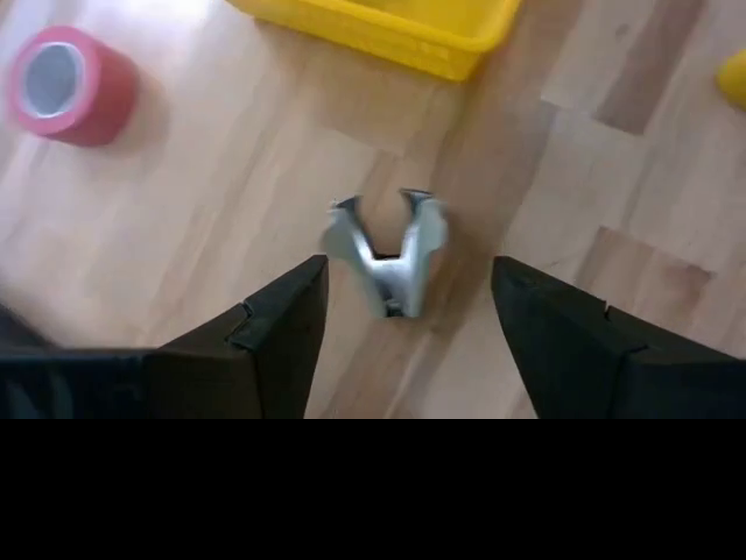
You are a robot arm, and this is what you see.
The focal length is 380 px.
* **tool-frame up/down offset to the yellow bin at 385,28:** 3 inches up
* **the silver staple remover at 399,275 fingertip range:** 2 inches
